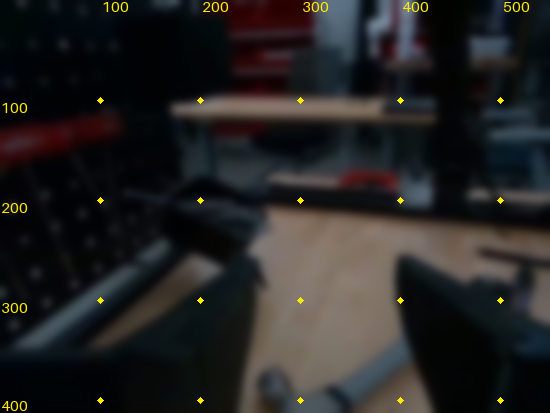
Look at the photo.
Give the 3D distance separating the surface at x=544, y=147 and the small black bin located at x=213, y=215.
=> 1.72 meters
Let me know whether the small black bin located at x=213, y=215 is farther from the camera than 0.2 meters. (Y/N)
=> Y
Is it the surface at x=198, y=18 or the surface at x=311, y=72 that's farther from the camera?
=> the surface at x=311, y=72
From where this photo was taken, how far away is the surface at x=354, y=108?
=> 2.09 meters
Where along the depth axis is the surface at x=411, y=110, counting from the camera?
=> 1.79 meters
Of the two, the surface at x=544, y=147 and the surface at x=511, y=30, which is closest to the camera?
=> the surface at x=544, y=147
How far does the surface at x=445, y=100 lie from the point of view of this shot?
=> 0.52 meters
